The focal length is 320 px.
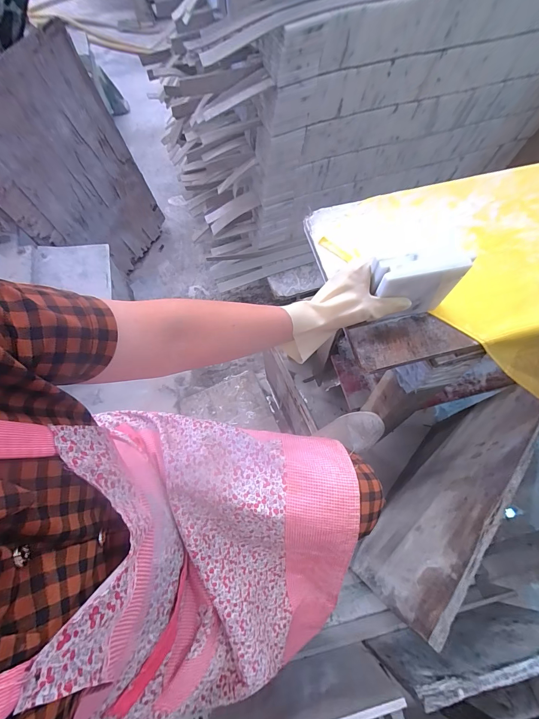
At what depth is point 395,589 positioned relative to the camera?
615mm

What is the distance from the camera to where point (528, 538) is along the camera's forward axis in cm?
88.7

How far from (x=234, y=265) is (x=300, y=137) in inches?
18.47

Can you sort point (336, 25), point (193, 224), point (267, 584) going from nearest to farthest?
point (267, 584) < point (336, 25) < point (193, 224)

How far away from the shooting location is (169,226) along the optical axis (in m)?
1.67

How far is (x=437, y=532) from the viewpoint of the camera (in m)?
0.62

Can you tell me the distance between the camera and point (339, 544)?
13.68 inches

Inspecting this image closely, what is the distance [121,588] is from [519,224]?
0.70 meters

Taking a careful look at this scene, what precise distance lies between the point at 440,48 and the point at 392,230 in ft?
2.23

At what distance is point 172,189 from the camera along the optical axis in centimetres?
174.6

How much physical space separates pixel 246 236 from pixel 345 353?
63.0cm

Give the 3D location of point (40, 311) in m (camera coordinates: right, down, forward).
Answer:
(-0.155, -0.032, 0.214)

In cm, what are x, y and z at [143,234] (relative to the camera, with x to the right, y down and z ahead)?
(-58.8, -58.6, 149.0)

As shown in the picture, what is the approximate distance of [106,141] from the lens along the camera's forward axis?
3.850 ft

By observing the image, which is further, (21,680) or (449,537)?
(449,537)

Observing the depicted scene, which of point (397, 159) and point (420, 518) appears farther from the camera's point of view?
point (397, 159)

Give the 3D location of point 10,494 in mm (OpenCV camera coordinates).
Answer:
(-150, 78, 182)

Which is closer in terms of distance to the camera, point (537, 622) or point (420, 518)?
point (537, 622)

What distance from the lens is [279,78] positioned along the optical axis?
759mm

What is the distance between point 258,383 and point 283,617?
84.1 centimetres

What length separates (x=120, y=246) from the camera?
1418 mm

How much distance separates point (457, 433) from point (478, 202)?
59.4 centimetres

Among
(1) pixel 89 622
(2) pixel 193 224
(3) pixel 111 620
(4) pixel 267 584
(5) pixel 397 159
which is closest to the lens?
(1) pixel 89 622
